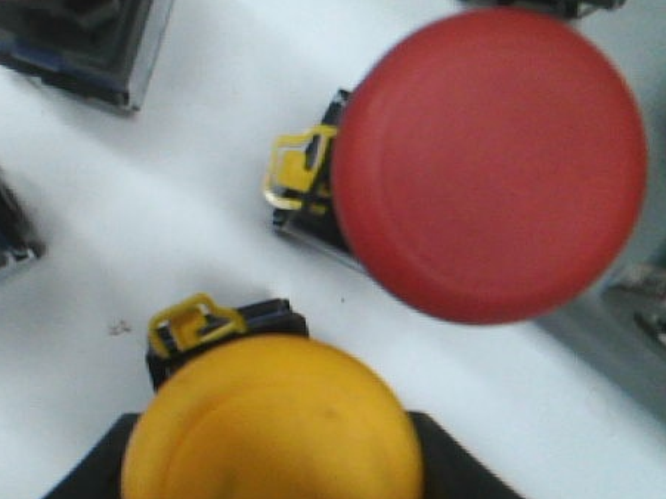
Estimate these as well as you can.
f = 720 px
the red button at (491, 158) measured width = 3.8 cm
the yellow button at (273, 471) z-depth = 9.1 cm
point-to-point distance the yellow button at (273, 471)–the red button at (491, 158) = 4.7 cm
